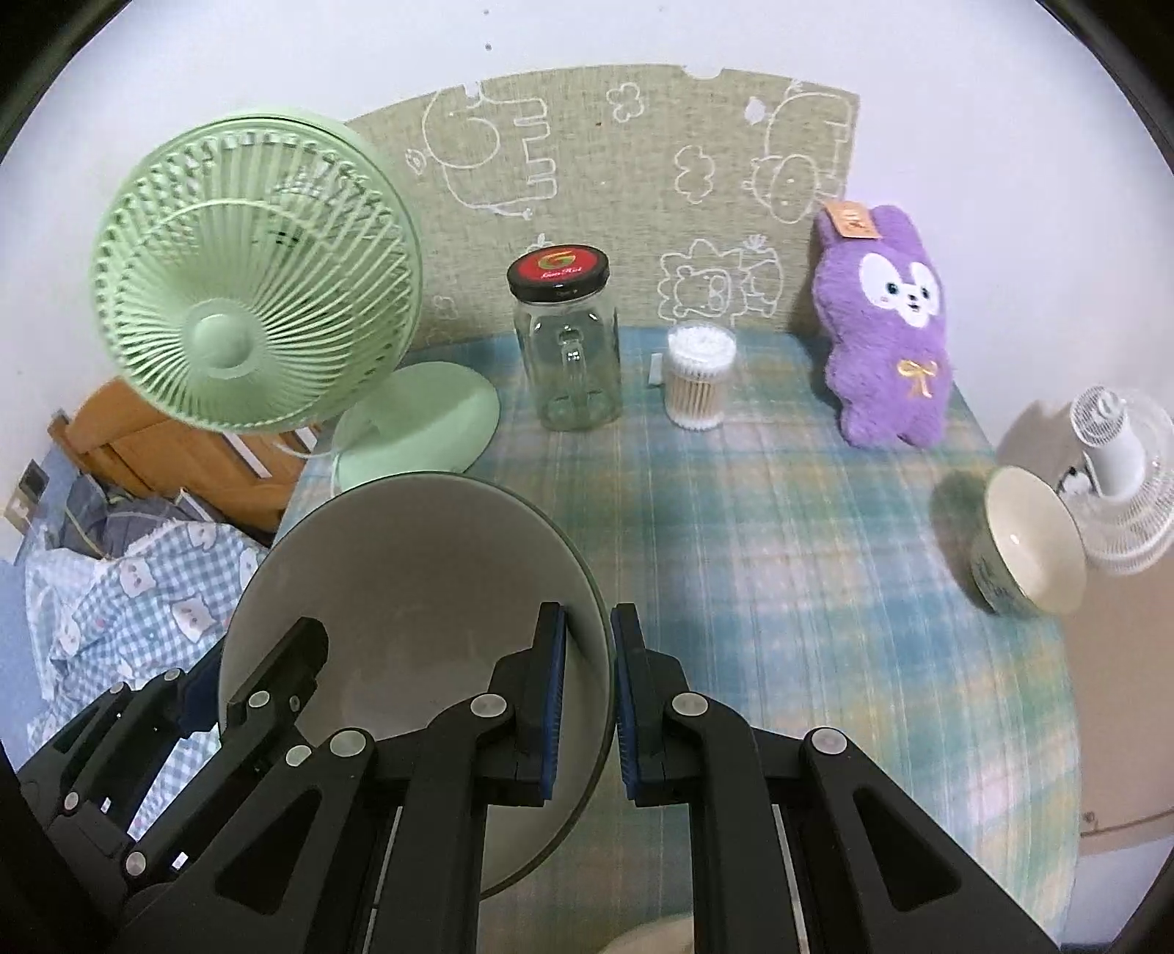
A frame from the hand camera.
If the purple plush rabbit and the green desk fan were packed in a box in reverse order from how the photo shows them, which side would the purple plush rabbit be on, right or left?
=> left
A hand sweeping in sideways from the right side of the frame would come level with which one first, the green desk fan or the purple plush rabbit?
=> the purple plush rabbit
